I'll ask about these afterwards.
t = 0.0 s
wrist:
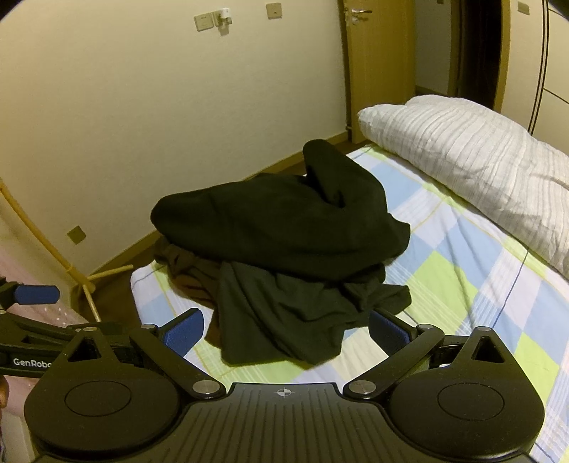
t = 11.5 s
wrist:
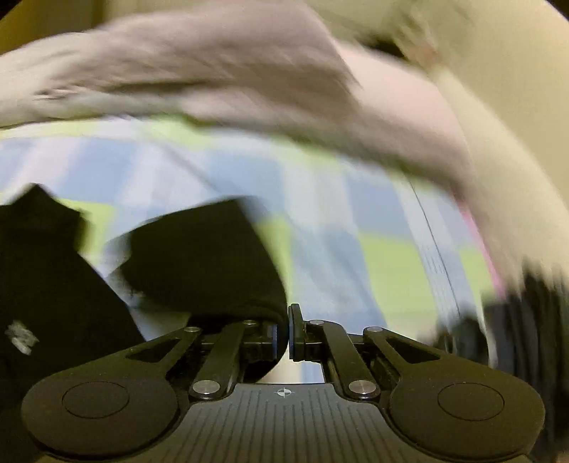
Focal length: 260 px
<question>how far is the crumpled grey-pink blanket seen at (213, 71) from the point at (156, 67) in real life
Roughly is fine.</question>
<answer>Approx. 0.14 meters</answer>
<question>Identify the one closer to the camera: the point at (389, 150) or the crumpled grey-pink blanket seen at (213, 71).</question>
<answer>The crumpled grey-pink blanket seen at (213, 71)</answer>
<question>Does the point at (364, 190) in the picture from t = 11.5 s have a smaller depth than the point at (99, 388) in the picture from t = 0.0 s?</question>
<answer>Nope</answer>
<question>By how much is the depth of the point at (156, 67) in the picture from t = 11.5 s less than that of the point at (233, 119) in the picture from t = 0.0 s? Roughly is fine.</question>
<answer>0.87 meters</answer>
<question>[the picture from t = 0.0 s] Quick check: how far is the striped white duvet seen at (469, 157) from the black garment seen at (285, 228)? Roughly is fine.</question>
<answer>Approx. 0.53 meters</answer>
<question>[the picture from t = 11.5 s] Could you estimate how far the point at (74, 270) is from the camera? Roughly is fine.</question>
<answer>Approx. 0.26 meters</answer>
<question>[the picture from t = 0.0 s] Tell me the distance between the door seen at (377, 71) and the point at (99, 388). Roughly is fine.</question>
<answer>Approx. 2.02 meters</answer>
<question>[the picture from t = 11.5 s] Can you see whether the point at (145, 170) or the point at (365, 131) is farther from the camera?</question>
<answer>The point at (365, 131)</answer>
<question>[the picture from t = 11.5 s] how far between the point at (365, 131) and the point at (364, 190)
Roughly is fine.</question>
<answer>Approx. 0.12 meters</answer>
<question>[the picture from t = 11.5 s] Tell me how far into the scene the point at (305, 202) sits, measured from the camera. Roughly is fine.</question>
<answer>Approx. 0.46 meters</answer>
